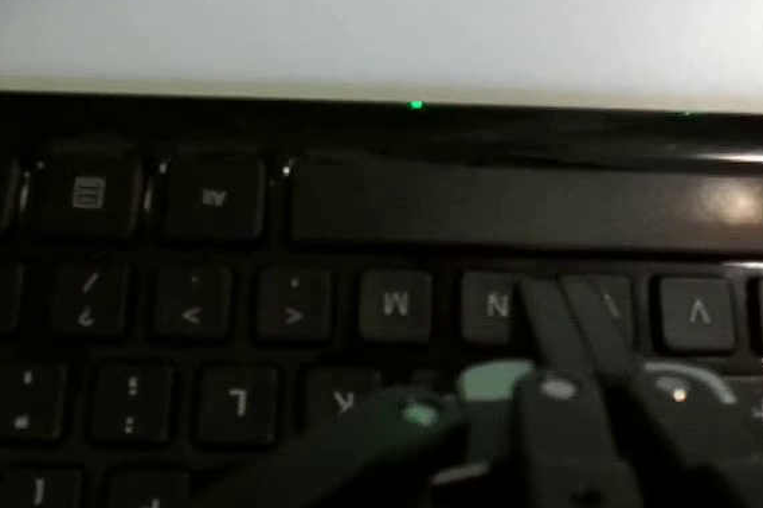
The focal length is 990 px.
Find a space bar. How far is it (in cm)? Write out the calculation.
Position in the image: (379, 202)
Endpoints: (575, 250), (578, 170)
Size in pixels = sqrt((578 - 575)^2 + (250 - 170)^2) = 80 px
Actual size ≈ 1.6 cm
Distance from the camera = focal length * actual size / size in pixels = 990 * 1.6 / 80 = 19.8 cm
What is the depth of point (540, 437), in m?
0.115
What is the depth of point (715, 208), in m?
0.193
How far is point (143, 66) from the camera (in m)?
0.215
